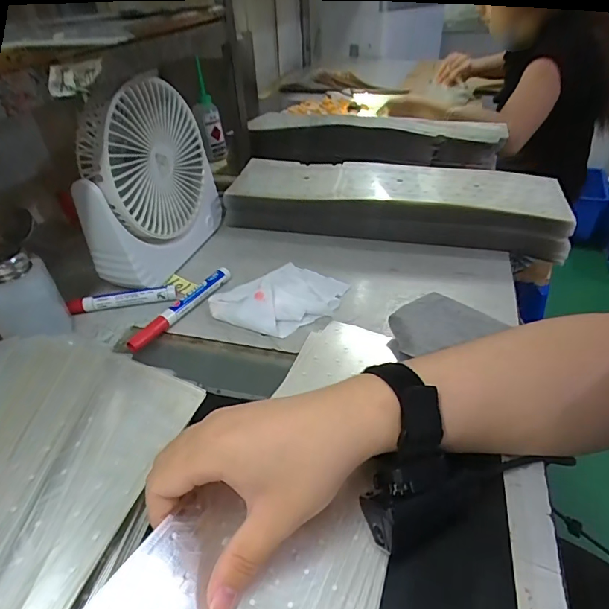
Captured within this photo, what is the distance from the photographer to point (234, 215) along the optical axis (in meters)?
0.587

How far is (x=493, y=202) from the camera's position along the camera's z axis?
48.7 cm

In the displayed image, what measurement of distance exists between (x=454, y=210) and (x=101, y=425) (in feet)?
1.389

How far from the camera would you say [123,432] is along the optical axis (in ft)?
0.966

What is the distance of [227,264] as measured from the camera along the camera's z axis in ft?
1.814

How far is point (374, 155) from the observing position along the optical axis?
2.188 ft

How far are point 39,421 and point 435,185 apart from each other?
0.480 m

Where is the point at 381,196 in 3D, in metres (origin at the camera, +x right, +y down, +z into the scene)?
(0.094, -0.132, 0.513)

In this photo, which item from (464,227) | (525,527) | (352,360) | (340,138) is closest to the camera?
(525,527)

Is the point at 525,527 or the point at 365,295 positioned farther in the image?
the point at 365,295

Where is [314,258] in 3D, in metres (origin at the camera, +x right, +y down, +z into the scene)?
(0.012, -0.057, 0.521)

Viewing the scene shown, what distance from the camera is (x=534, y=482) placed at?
287 mm

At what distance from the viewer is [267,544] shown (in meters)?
0.224

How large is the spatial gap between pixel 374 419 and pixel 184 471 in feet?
0.355

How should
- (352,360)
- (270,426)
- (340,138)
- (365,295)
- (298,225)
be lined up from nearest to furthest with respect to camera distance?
(270,426)
(352,360)
(365,295)
(298,225)
(340,138)

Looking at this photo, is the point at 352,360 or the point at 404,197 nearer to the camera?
the point at 352,360

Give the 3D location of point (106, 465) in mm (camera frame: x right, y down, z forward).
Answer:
(-130, 106, 276)

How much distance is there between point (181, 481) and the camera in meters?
0.228

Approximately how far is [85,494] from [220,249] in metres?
0.374

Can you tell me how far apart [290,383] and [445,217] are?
28.5 centimetres

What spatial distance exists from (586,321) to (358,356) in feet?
0.584

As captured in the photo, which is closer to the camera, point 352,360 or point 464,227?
point 352,360

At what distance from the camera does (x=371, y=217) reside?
0.529m
